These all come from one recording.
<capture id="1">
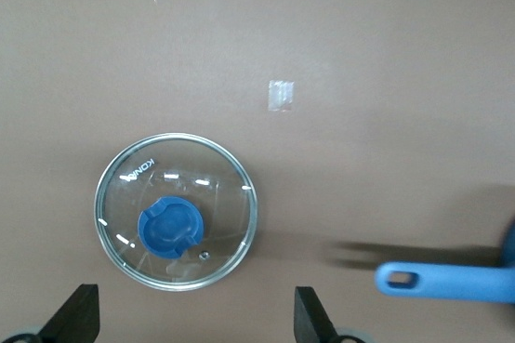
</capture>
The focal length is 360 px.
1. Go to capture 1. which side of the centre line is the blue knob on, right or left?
left
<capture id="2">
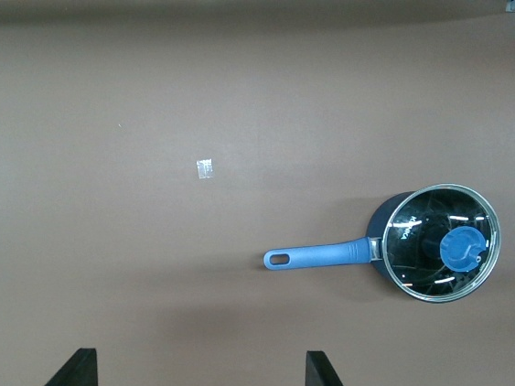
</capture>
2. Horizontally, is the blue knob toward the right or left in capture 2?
right
